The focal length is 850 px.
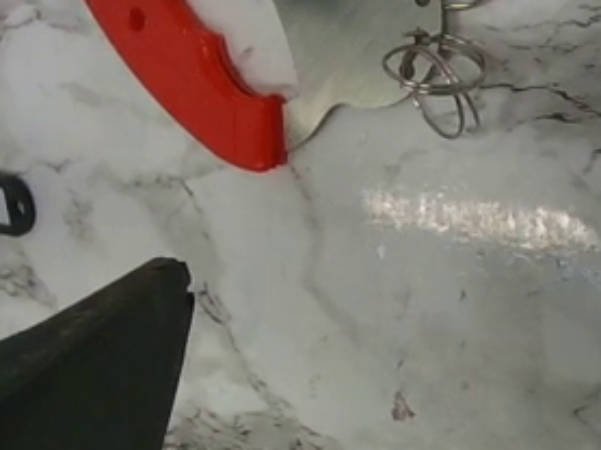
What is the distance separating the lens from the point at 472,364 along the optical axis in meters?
0.210

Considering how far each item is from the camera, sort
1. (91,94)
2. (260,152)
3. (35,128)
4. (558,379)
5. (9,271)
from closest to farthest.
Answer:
(558,379) → (260,152) → (91,94) → (35,128) → (9,271)

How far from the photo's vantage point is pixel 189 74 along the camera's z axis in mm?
238

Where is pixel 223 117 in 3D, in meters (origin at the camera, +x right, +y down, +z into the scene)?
(-0.020, -0.029, 0.233)

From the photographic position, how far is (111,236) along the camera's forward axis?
28.7cm

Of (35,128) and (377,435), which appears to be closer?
(377,435)

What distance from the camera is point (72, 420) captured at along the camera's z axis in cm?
10.9

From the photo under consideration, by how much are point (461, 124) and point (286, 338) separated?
0.087m

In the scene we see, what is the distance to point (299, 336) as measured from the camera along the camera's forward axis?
0.803 ft

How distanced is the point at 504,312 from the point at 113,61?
142 millimetres

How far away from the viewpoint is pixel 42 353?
107mm

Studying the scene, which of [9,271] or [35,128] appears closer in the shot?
[35,128]

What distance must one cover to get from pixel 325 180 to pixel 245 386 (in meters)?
0.075

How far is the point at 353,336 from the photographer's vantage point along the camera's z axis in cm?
23.2

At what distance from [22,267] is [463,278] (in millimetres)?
180

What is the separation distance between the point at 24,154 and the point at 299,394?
0.130 m

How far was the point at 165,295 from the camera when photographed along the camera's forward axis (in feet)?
0.468

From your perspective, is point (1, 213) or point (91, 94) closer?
point (91, 94)

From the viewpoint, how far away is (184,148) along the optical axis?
10.07 inches

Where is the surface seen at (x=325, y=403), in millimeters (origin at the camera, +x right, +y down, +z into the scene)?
(8, 50, 245)

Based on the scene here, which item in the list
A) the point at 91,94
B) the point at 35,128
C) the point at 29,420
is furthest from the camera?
the point at 35,128

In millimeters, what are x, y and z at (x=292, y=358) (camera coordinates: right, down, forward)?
(-1, 38, 249)

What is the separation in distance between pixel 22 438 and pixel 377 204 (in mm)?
131
